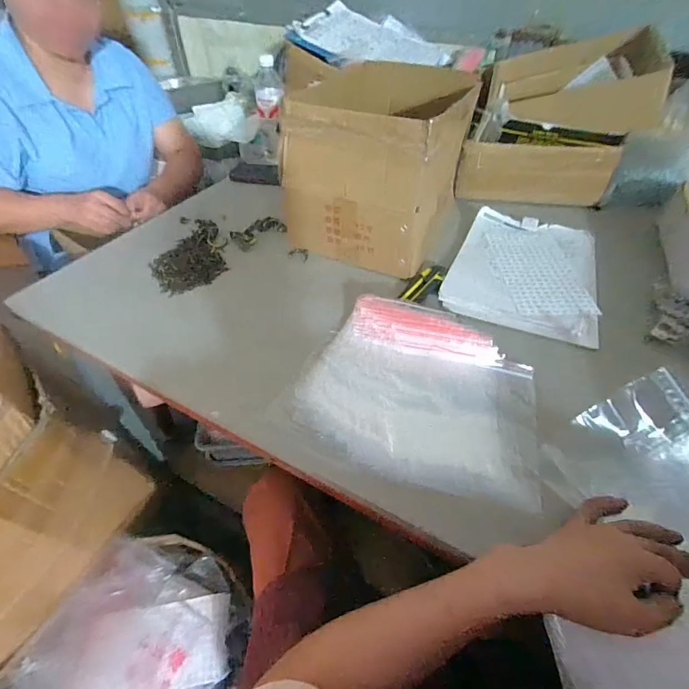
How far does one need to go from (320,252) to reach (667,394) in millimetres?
532

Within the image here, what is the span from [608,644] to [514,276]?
0.519 metres

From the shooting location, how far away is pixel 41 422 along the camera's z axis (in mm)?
597

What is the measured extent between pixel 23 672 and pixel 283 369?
68.4cm

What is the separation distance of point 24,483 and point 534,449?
70.0cm

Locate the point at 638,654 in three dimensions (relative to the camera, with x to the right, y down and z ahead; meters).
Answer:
(0.228, 0.241, 0.309)

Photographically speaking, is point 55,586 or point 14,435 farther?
point 55,586

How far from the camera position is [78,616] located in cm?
70.4

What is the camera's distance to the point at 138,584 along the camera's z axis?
2.374 ft

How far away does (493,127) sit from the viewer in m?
0.778

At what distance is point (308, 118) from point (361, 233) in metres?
0.187

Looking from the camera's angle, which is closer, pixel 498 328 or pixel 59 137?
pixel 498 328

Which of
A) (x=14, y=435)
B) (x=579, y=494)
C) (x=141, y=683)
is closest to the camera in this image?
(x=579, y=494)

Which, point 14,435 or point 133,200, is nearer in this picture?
point 14,435

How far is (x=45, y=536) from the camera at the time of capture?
626mm

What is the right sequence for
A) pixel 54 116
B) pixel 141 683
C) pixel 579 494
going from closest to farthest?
1. pixel 579 494
2. pixel 141 683
3. pixel 54 116

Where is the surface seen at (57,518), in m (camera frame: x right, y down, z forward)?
(-0.465, 0.282, 0.644)

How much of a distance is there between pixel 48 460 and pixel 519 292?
79.6 cm

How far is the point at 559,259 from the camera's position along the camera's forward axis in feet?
2.364

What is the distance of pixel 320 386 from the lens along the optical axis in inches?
20.42

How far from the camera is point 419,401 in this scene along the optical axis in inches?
19.50

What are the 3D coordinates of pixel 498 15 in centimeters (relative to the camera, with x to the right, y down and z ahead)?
(36.5, -78.0, 94.3)

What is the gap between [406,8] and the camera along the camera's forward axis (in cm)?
109.3
